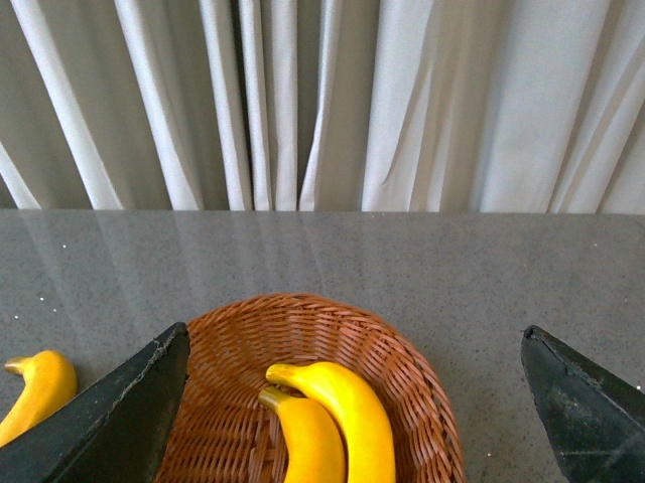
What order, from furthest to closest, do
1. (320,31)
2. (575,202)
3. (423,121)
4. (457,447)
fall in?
1. (575,202)
2. (423,121)
3. (320,31)
4. (457,447)

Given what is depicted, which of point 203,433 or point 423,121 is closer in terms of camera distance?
point 203,433

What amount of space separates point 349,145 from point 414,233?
6.38 inches

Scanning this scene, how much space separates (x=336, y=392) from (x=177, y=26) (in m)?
0.509

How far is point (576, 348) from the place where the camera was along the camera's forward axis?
396 mm

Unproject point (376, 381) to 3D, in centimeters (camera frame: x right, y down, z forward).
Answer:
(4.5, 11.3, 33.2)

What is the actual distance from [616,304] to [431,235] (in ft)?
0.761

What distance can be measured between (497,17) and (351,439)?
509mm

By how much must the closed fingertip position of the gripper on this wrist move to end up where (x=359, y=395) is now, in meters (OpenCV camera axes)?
(0.020, 0.089, 0.197)

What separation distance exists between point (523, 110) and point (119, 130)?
0.592 meters

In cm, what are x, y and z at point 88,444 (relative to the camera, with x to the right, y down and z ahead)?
(-3.7, 3.1, 6.2)

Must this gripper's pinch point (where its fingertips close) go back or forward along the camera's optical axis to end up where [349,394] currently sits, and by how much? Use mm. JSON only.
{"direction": "forward", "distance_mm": 198}

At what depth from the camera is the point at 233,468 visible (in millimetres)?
293

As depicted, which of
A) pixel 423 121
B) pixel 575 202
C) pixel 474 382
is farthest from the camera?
pixel 575 202

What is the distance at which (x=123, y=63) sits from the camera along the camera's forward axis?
567 millimetres

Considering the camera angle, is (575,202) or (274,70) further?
(575,202)

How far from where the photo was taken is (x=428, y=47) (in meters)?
0.476

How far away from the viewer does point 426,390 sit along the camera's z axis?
0.922ft

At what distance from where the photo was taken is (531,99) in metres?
0.521

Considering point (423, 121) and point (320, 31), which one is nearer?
point (320, 31)

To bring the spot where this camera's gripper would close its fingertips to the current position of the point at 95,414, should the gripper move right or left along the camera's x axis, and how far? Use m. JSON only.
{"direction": "left", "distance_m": 0.046}

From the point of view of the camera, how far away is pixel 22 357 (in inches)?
15.12

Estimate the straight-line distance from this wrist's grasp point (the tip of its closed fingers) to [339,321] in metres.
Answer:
0.258

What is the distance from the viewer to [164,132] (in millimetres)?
580

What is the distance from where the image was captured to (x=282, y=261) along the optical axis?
53.6 centimetres

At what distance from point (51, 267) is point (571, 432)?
2.007ft

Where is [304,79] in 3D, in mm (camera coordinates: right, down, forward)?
(-24, -223, 537)
